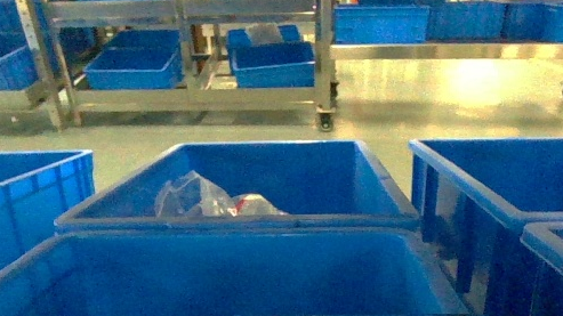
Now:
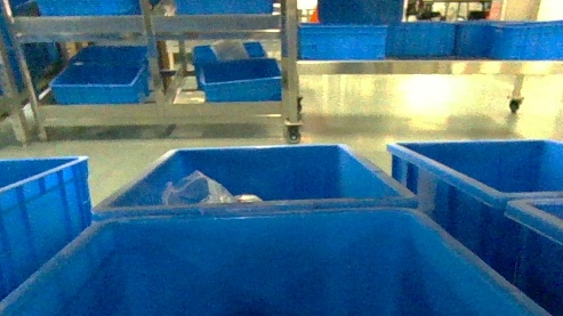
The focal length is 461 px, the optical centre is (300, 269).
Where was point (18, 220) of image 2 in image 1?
[4, 221]
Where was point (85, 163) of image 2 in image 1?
[89, 157]
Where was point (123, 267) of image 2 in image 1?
[85, 286]
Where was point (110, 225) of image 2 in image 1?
[66, 240]
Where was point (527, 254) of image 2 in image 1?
[544, 291]
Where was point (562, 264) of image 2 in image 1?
out of view
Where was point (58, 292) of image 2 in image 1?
out of view
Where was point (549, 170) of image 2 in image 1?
out of view
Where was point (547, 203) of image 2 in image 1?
out of view
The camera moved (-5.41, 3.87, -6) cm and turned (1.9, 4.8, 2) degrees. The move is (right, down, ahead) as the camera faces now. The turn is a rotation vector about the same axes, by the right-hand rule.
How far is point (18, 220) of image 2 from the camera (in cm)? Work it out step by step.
Match in image 1: (4, 221)
Lens distortion: small
Corrected for the turn = (4, 221) rotated by (-1.9, -4.8, -2) degrees = (-54, 246)
Shift in x = -54 - 18 = -72 px
Pixels from centre = -54 - 300 = -354 px
Depth = (focal length · move right - pixels from centre · move ahead) / shift = (461 · (-5.41) - (-354) · (-6)) / (-72) = (-2494.01 - 2124) / (-72) = -4618.01 / (-72) = 64.1 cm
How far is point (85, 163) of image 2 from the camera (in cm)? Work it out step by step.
Match in image 1: (89, 157)
Lens distortion: small
Corrected for the turn = (89, 157) rotated by (-1.9, -4.8, -2) degrees = (38, 177)
Shift in x = 38 - 85 = -47 px
Pixels from centre = 38 - 300 = -262 px
Depth = (focal length · move right - pixels from centre · move ahead) / shift = (461 · (-5.41) - (-262) · (-6)) / (-47) = (-2494.01 - 1572) / (-47) = -4066.01 / (-47) = 86.5 cm
